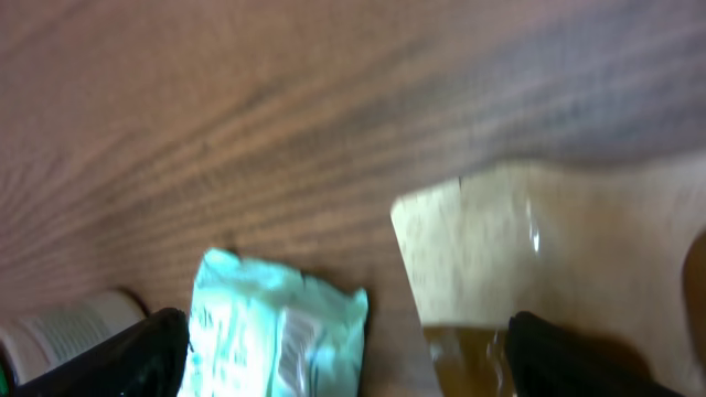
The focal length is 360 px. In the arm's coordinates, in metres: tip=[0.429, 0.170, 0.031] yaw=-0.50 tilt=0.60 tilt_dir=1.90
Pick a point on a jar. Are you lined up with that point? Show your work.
Jar: pixel (47, 336)
Where the gripper would land, going straight down: (399, 289)
Offset right in the picture ≈ -0.154 m
Offset up in the picture ≈ -0.033 m
Picture right, in the arm's axes = (cos(yaw), sin(yaw)) = (cos(-0.50), sin(-0.50)) = (0.878, -0.479)
Picture up, in the arm's axes = (-sin(yaw), cos(yaw)) = (0.479, 0.878)
Move = offset right × picture right + offset up × picture up = -0.154 × (0.878, -0.479) + (-0.033) × (0.479, 0.878) = (-0.151, 0.045) m
Goal = tip + move = (0.429, 0.170) + (-0.151, 0.045) = (0.278, 0.215) m
Length of the move = √((-0.151)² + 0.045²) = 0.158 m
Lined up (within 0.02 m)? 0.158 ≥ 0.02, so no
